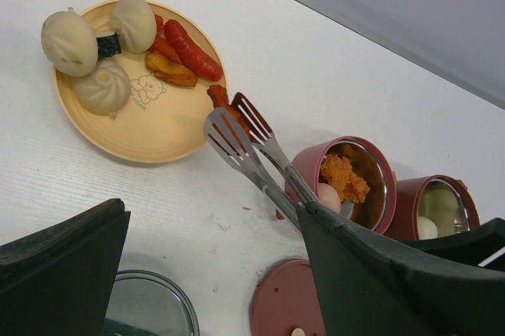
If the yellow plate at (152, 134) were pushed to the left in the image, would it end up nearer the photo's centre? Answer: no
To pass between the red sausage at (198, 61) and the whitish egg at (325, 189) without going around either, which side of the whitish egg at (325, 189) should the fingers skim past, left or right? Answer: left
Should the camera pan left to bring the yellow plate at (152, 134) to the centre of the shot? Answer: yes
A tight bounding box around the whitish egg at (325, 189) must grow to also include the red sausage. Which side edge has to be pushed outward, the right or left one? Answer: left
Starting a slow upward pan at the bottom of the picture, which would a viewer see before the other: the whitish egg at (325, 189) or the red sausage? Answer: the whitish egg
